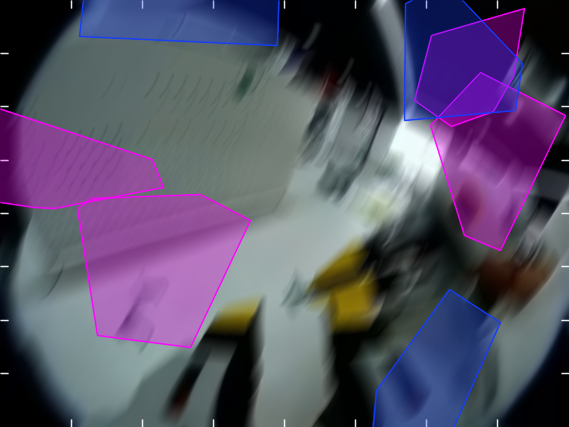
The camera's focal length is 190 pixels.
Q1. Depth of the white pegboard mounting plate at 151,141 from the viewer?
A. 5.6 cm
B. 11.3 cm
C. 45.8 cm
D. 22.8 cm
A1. D

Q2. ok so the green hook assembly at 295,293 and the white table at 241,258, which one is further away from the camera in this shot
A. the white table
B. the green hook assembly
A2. A

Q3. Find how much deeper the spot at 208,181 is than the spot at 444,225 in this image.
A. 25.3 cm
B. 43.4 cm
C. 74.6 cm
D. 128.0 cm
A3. A

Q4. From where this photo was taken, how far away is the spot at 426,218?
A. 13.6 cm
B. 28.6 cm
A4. A

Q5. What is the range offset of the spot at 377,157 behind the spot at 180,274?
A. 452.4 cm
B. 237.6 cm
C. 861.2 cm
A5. A

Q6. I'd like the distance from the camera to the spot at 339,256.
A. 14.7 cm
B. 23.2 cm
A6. A

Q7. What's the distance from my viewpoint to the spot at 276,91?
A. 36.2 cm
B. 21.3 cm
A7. A

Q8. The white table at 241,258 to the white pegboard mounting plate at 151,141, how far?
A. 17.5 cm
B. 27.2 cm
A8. B

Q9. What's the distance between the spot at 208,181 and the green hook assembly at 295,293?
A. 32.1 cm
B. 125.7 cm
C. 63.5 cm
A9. A

